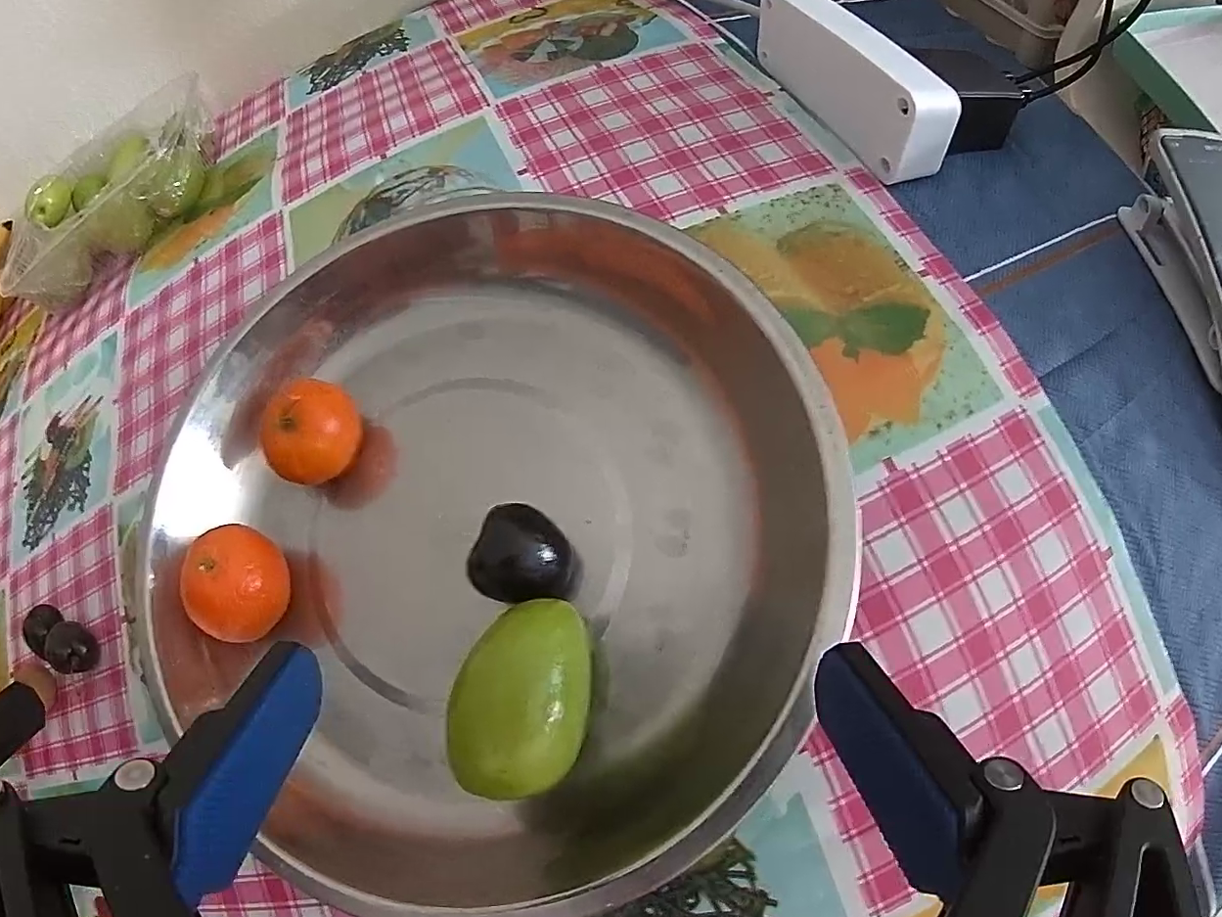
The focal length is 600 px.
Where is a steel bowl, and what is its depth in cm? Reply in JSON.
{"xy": [763, 353], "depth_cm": 16.2}
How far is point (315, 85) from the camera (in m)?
0.34
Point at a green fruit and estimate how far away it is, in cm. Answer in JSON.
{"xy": [523, 698], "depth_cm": 13.9}
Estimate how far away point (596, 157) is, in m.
0.24
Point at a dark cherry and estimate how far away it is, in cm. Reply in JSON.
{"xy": [520, 554], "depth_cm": 16.3}
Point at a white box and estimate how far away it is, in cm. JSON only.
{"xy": [861, 84], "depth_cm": 19.0}
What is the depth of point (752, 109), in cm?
23.8
